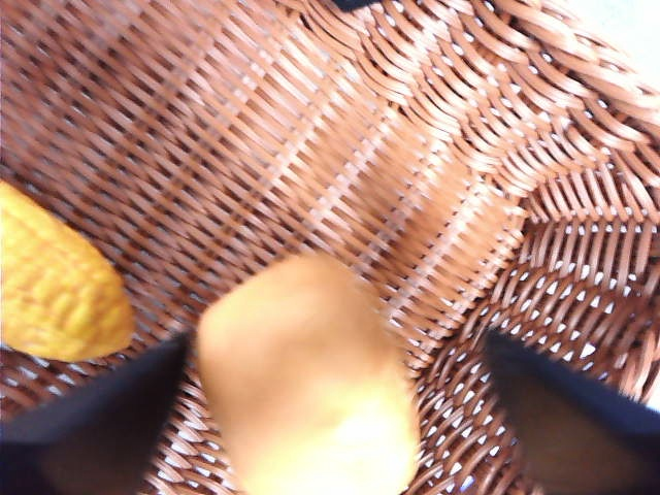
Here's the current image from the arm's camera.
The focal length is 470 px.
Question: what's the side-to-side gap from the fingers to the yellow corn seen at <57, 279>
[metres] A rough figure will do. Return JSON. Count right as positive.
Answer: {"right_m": -0.09}

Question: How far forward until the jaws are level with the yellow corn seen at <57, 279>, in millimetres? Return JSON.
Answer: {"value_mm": 17}

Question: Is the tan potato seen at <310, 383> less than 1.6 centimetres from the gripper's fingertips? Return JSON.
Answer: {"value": false}

